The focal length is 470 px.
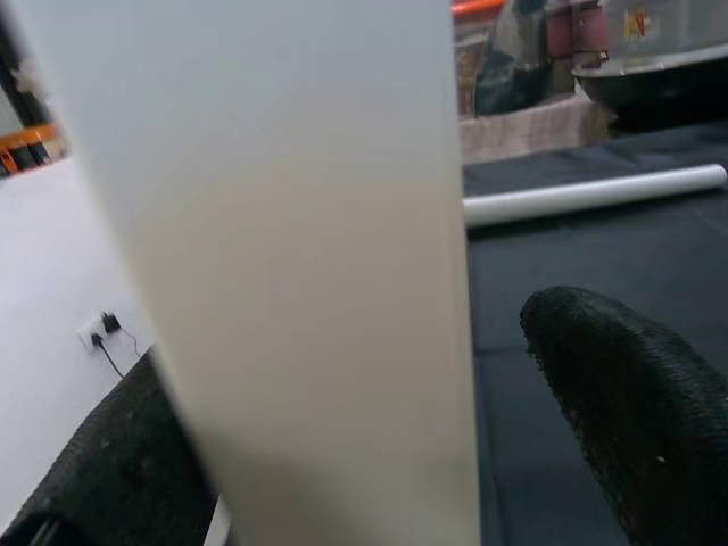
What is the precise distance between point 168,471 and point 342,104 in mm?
55

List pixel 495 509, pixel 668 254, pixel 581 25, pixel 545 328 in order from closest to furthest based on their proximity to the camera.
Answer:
1. pixel 545 328
2. pixel 495 509
3. pixel 668 254
4. pixel 581 25

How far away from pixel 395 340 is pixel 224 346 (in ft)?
0.08

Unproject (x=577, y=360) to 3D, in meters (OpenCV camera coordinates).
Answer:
(0.036, 0.015, 0.081)

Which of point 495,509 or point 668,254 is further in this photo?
point 668,254

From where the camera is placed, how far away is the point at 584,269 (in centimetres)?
42.9

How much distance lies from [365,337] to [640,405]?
41 millimetres

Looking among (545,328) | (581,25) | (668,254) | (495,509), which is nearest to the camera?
(545,328)

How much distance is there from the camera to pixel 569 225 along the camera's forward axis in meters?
0.52

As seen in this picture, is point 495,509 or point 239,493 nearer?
point 239,493

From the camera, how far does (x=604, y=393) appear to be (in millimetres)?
74

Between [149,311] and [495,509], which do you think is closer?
[149,311]

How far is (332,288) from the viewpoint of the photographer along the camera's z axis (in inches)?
2.43

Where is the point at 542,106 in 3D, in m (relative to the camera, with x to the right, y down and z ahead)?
(0.421, -0.406, 1.134)

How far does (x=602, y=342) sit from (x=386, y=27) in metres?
0.06

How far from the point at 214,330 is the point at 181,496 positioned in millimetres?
25

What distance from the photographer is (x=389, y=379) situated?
0.07 meters

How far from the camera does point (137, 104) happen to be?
0.06 metres

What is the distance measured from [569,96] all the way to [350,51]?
1245 mm

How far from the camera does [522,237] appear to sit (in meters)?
0.51

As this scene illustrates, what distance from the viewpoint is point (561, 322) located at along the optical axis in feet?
0.28

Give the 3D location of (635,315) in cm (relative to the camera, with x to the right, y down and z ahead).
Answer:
(4.3, 0.7, 7.5)

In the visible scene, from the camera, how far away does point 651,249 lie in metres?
0.44
